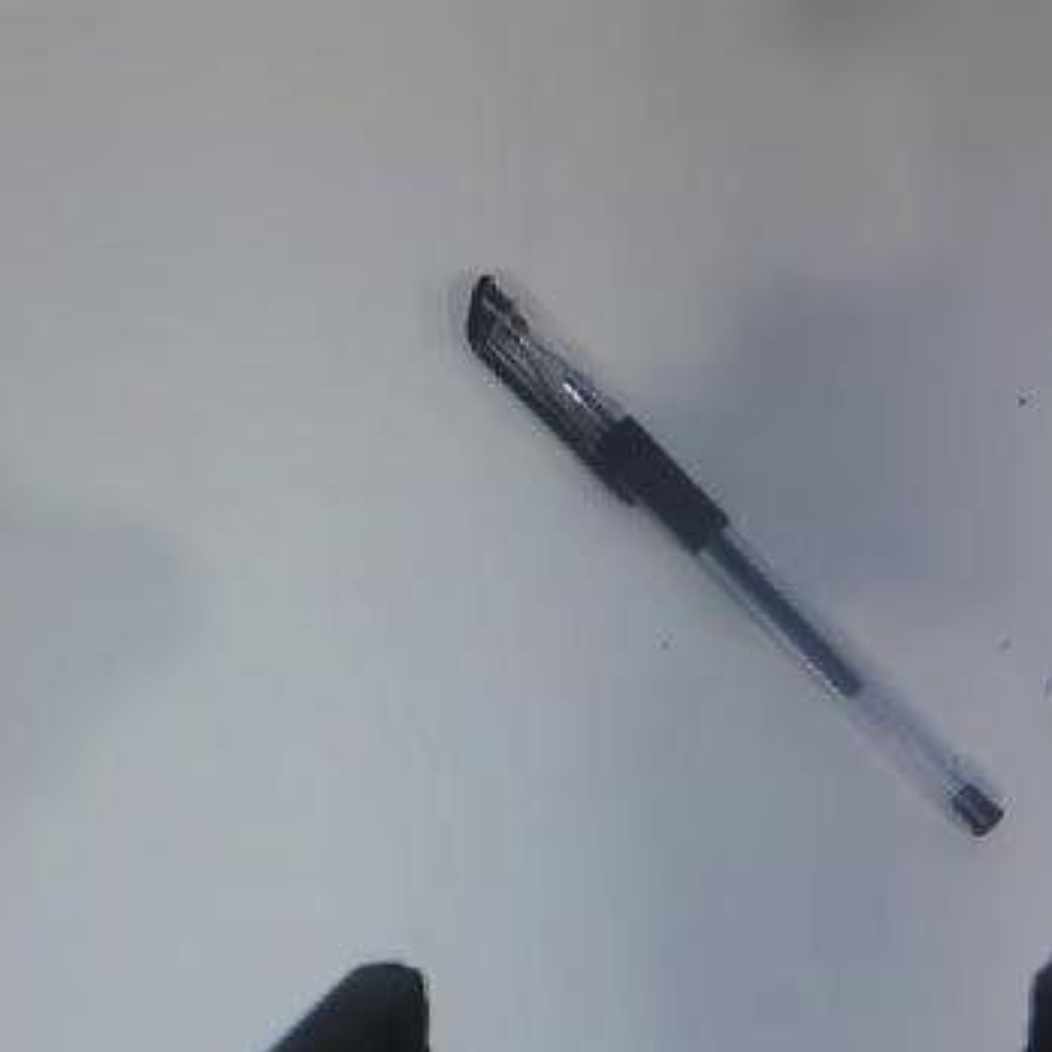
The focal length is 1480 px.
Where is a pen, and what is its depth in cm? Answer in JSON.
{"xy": [624, 454], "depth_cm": 29.8}
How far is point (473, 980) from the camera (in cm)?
29.6
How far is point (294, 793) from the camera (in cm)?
29.2
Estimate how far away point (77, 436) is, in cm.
28.8
